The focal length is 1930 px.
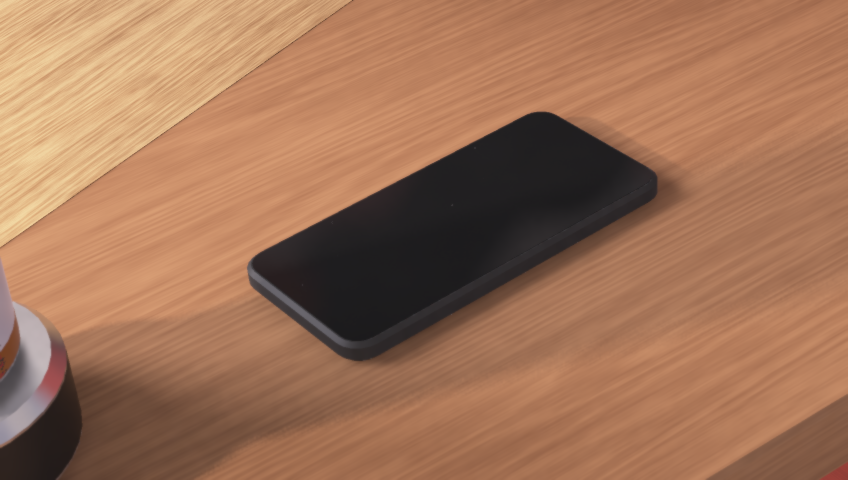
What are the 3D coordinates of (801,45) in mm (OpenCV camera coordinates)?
(150, -77, 767)

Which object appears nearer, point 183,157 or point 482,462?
point 482,462

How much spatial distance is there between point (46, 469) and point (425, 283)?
14.3 centimetres

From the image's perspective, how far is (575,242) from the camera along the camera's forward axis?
2.201ft

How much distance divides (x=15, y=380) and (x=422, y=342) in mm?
135

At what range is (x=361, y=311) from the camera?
639mm

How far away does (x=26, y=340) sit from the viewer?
598mm

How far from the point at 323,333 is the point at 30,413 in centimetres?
10.6

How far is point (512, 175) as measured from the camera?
0.696 metres

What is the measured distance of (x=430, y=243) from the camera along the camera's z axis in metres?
0.667

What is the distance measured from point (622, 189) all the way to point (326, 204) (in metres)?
0.108

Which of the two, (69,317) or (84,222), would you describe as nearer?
(69,317)

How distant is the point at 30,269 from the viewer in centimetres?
68.7

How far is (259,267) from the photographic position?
663mm

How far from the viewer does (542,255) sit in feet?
2.173

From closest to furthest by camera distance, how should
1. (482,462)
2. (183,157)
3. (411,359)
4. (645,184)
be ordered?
(482,462) → (411,359) → (645,184) → (183,157)

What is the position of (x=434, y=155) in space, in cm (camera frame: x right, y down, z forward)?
(0.4, -3.2, 72.5)
